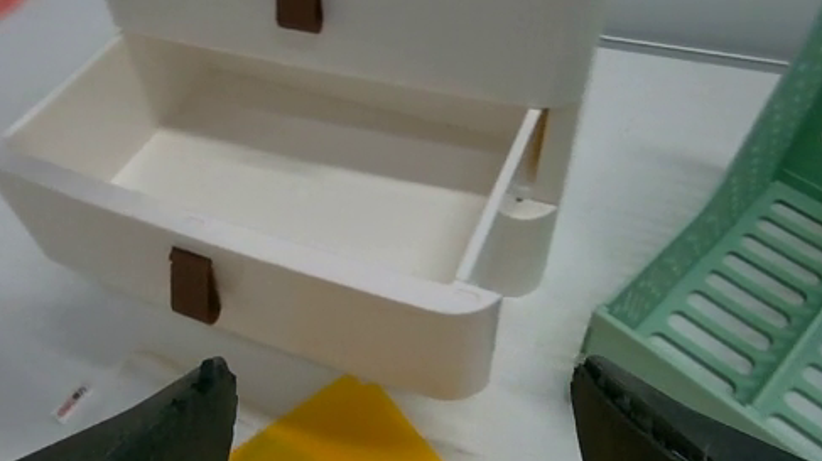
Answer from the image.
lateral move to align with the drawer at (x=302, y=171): 6 cm left
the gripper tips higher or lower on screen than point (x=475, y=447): higher
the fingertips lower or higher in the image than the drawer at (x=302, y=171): lower
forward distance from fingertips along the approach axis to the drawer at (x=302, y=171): 22 cm
